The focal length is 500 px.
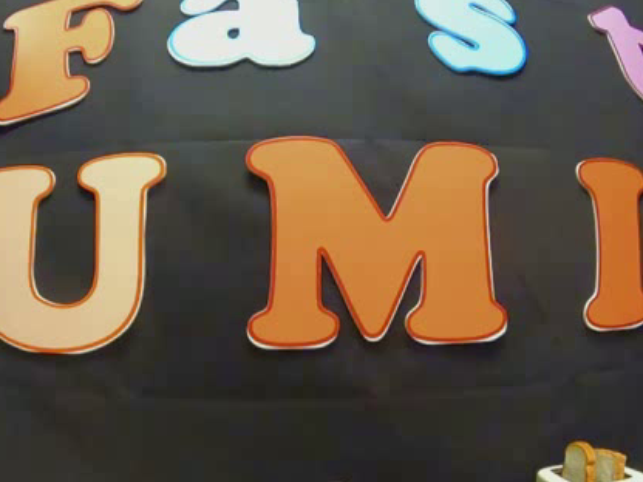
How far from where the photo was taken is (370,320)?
0.62 meters

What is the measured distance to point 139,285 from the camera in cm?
62.0

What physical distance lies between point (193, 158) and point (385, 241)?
294mm

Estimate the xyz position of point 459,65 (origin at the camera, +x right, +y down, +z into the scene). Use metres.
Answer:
(0.248, -0.335, 0.776)

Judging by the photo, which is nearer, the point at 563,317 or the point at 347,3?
the point at 563,317

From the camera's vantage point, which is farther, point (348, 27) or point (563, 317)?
point (348, 27)

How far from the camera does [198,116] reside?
696 millimetres

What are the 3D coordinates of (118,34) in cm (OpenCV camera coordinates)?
(-32.8, -41.9, 74.3)

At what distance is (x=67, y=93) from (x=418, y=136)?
0.55 metres

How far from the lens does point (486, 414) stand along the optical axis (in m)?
0.61

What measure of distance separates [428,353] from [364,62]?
20.07 inches

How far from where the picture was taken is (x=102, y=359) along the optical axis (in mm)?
598

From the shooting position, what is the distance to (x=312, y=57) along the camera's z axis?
2.482 feet

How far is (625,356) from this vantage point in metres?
0.64

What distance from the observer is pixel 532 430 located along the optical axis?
1.995 ft

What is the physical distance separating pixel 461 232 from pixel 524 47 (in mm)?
468

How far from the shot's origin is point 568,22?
851mm

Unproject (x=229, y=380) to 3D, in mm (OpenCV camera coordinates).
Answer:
(-115, 207, 612)

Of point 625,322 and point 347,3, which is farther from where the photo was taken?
point 347,3

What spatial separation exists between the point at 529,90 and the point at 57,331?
0.86m

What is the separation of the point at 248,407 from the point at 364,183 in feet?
1.22
